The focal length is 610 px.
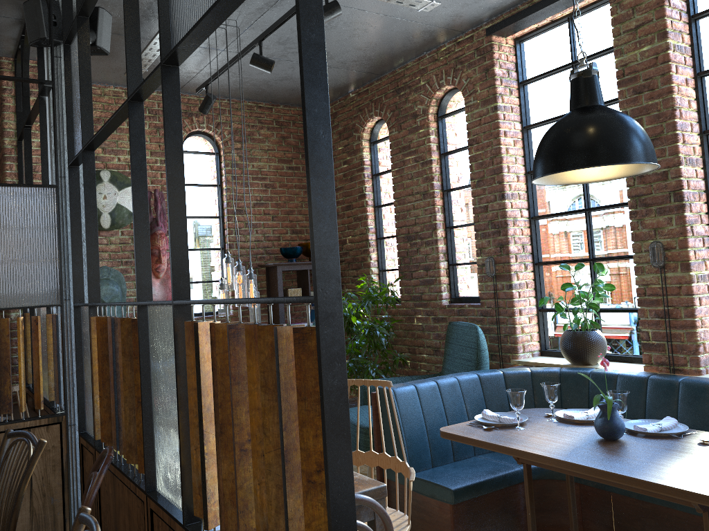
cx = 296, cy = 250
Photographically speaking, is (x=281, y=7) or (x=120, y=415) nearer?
(x=120, y=415)

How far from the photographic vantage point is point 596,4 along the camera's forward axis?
4.06 metres

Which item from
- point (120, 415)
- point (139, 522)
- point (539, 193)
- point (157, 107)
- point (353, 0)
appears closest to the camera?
point (139, 522)

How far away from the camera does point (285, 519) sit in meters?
1.12

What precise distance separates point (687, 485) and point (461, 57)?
138 inches

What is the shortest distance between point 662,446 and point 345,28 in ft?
11.0

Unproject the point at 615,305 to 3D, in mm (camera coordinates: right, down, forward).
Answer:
(2104, 371, 4027)

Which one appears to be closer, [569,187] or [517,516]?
[517,516]

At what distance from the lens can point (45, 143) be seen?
3.63 metres

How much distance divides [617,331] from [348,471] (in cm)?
362

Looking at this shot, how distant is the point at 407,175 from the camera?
533 cm

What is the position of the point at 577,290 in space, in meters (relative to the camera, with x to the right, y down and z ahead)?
(1.79, 0.26, 3.89)

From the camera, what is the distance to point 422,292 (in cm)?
520

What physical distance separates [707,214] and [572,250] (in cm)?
92

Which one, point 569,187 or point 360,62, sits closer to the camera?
point 569,187

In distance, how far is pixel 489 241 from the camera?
14.9 feet

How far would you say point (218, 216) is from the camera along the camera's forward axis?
5946 mm

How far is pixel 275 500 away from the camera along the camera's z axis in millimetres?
1191

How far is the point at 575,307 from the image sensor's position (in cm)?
389

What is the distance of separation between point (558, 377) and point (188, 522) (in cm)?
288

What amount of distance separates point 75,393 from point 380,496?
217 cm

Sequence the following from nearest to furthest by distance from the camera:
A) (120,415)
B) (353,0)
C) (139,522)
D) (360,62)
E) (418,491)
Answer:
(139,522), (120,415), (418,491), (353,0), (360,62)

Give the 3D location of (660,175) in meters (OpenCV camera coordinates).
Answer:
(2.07, -0.42, 3.47)
